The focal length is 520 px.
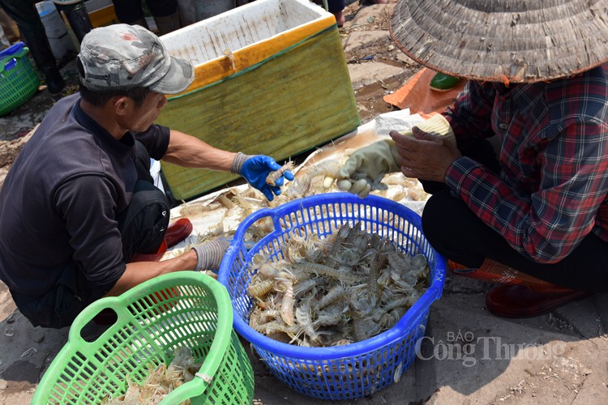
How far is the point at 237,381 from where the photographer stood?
2.02 metres

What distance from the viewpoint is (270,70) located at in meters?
3.52

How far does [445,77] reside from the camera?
154 inches

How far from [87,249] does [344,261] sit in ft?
3.97

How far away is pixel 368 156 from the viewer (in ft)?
7.87

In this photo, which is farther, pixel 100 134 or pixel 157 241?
pixel 157 241

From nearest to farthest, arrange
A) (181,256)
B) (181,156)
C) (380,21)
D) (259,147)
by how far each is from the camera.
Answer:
(181,256)
(181,156)
(259,147)
(380,21)

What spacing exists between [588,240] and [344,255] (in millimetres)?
1096

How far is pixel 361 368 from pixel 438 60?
3.91 feet

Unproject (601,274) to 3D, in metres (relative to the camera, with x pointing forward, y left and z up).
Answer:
(2.09, -1.20, -0.29)

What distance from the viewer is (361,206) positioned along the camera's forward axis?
306 cm

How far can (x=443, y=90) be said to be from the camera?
156 inches

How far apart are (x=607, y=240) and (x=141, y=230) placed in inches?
82.5

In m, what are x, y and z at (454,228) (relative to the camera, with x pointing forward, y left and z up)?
(2.19, -0.64, -0.11)

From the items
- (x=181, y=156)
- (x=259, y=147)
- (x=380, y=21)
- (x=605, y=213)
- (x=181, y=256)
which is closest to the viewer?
(x=605, y=213)

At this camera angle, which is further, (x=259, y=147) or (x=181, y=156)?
(x=259, y=147)

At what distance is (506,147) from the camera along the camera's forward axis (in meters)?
2.02

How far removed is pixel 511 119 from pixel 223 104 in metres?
2.09

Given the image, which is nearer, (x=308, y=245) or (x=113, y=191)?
(x=113, y=191)

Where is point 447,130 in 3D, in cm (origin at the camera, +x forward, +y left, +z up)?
(242, -68, 34)

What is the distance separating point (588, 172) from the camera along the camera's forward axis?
1.68 meters

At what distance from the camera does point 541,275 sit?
2.16 metres

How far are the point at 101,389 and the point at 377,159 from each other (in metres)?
1.57
